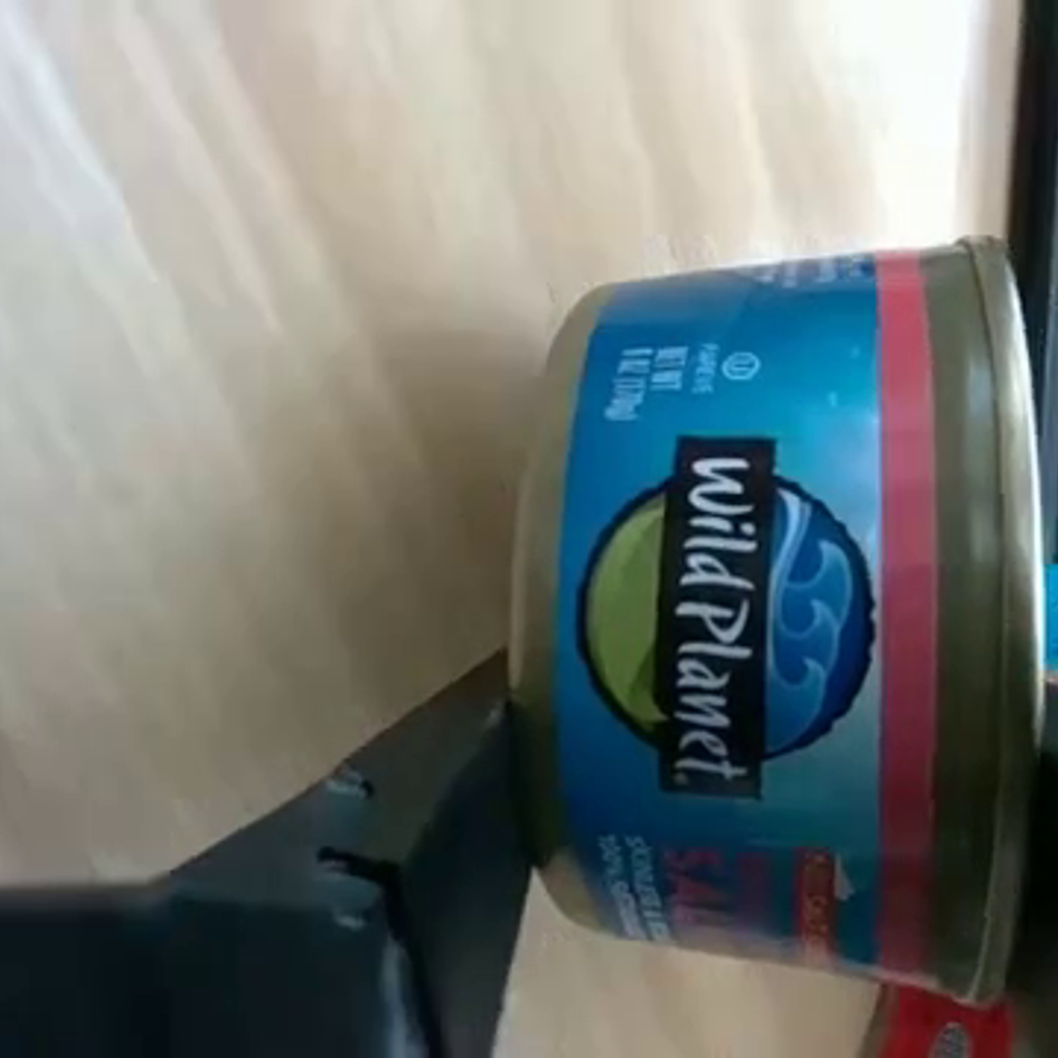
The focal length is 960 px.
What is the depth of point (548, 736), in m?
0.087
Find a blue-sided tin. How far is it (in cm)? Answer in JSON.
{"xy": [774, 621], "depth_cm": 8.0}
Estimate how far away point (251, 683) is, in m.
0.112
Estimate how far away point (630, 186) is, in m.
0.158
